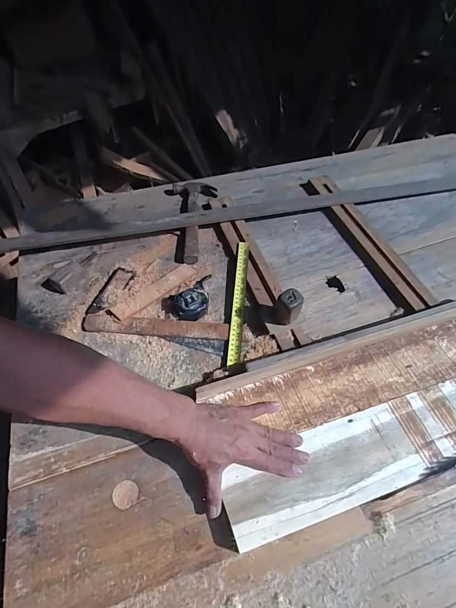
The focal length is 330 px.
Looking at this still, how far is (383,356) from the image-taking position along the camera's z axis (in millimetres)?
557

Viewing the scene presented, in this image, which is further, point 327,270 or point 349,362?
point 327,270

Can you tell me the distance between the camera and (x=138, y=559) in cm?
40.8

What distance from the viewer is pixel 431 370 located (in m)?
0.545

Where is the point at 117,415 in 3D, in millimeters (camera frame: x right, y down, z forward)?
(-119, 119, 349)

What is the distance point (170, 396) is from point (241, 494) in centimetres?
16.5

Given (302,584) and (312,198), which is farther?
(312,198)

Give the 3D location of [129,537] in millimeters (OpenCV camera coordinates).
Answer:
(-129, 305, 421)

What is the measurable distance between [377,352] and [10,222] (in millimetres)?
1865

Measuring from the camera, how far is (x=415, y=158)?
0.980m

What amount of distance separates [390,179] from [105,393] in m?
0.887

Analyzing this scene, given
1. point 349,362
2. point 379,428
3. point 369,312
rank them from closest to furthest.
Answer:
point 379,428, point 349,362, point 369,312

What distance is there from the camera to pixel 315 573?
404mm

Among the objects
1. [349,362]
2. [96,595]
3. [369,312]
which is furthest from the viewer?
[369,312]

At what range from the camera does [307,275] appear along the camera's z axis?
2.307 ft

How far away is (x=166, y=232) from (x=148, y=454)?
1.565 ft

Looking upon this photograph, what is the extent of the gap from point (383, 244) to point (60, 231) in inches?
28.35

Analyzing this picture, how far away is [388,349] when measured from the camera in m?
0.567

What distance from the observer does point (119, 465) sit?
47.1cm

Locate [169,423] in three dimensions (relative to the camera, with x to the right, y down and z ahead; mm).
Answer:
(-70, 142, 389)

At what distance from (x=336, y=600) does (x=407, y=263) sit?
62.3 cm

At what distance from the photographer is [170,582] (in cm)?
39.4

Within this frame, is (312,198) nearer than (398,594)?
No
